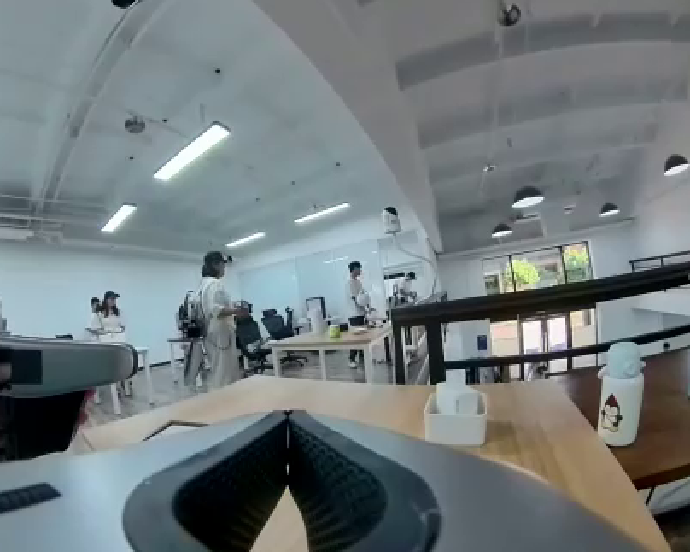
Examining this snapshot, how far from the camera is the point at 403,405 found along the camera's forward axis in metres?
0.696

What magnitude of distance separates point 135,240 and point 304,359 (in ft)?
15.360

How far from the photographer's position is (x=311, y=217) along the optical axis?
18.365 feet

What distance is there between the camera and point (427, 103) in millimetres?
3451

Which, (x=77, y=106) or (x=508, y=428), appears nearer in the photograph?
(x=508, y=428)

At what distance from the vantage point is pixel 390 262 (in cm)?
571.7

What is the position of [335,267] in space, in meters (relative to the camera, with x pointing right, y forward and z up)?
(-0.196, 5.655, 0.188)

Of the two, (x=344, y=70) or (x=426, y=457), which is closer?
(x=426, y=457)

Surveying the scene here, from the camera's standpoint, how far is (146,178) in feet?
11.884

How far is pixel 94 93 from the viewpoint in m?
1.544

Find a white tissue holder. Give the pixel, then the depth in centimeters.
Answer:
[455,422], 47.3 centimeters

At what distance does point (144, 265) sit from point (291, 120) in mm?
4564

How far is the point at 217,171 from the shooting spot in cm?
416.5

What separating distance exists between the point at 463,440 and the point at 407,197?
303.2cm

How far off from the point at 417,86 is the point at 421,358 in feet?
12.919

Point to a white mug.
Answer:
[622, 393]

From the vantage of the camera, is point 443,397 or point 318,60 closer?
point 443,397

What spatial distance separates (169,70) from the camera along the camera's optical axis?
1.972m

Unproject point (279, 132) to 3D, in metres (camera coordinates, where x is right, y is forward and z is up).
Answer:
(-0.930, 3.621, 2.221)
